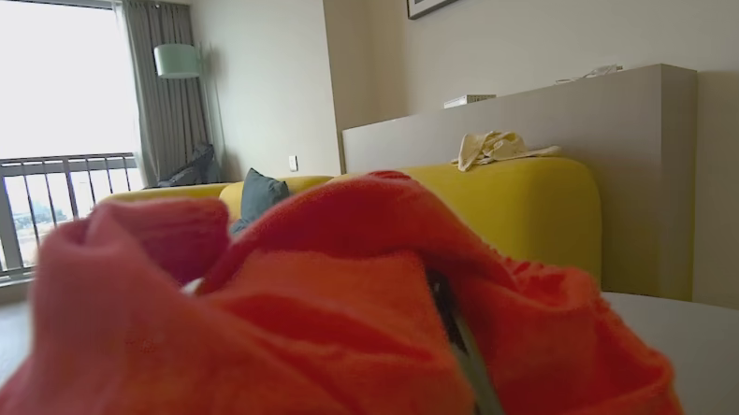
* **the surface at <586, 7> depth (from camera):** 134cm
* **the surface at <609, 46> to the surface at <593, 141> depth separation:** 24cm
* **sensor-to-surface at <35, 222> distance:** 305cm
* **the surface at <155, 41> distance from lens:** 321cm
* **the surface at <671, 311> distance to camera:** 81cm
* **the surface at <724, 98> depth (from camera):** 104cm
